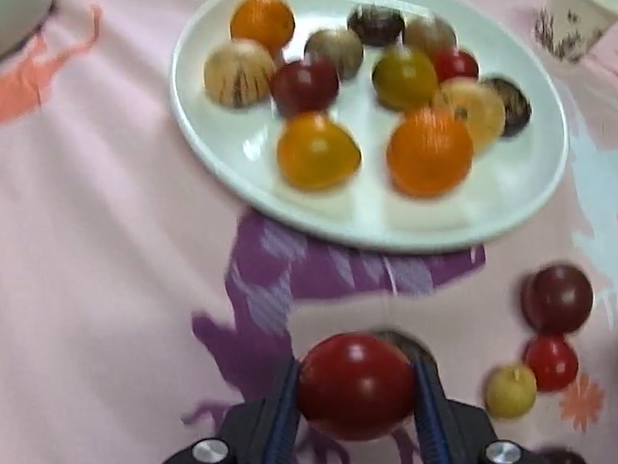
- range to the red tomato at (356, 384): 10.8 cm
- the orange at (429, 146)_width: 4.4 cm
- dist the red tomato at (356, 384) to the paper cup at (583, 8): 35.1 cm
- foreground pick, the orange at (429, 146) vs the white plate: the orange
